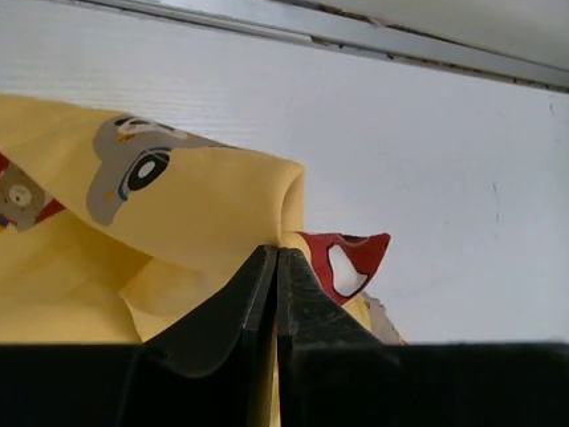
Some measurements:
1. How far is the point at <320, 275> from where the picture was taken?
15.4 centimeters from the camera.
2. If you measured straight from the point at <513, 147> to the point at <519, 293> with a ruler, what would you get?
Roughly 16.6 centimeters.
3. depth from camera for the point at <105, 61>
Close to 28.8 centimeters.
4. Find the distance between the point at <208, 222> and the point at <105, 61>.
The distance is about 16.3 centimeters.
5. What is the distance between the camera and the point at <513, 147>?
58.1 centimeters, roughly.
